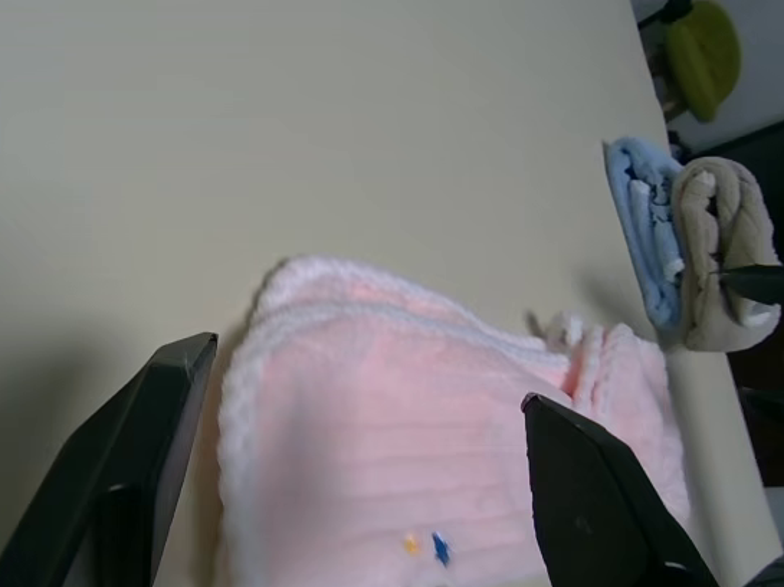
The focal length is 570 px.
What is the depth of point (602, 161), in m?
0.508
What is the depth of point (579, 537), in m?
0.101
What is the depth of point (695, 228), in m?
0.455
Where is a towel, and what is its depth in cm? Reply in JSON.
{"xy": [722, 217], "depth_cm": 45.3}
